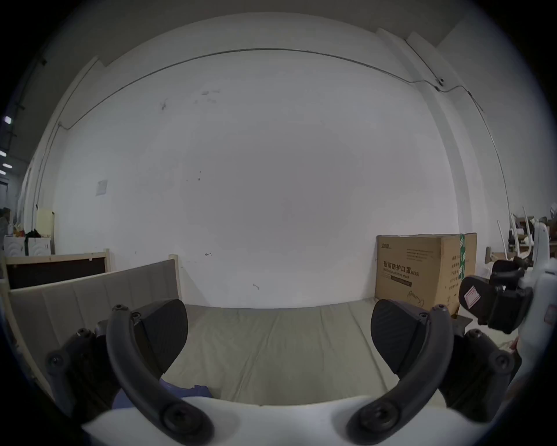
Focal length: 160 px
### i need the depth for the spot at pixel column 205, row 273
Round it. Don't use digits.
one hundred seven centimetres

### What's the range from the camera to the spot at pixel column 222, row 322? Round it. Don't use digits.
eighty-three centimetres

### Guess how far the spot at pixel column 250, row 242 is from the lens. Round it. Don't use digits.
one hundred ten centimetres

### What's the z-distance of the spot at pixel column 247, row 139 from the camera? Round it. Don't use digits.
one hundred thirteen centimetres

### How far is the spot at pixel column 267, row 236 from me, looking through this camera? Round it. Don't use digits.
one hundred eleven centimetres

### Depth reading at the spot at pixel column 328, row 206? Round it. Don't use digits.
one hundred thirteen centimetres

